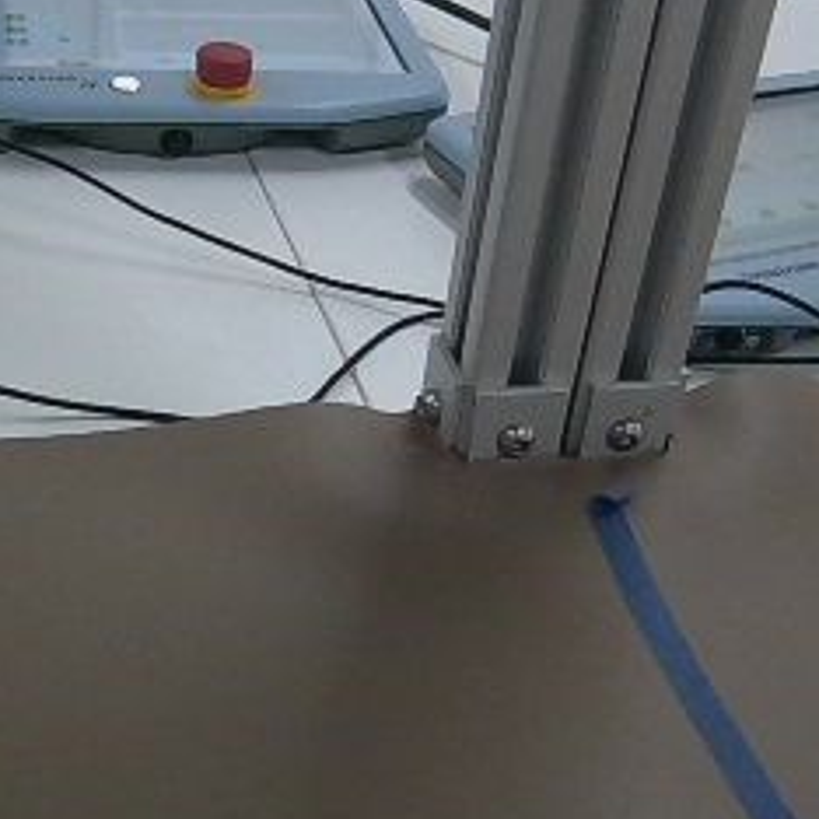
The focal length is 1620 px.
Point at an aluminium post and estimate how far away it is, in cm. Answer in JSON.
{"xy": [607, 47], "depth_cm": 38.1}
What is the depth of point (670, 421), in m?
0.456
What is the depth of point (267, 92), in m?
0.834
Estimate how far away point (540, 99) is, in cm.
38.6
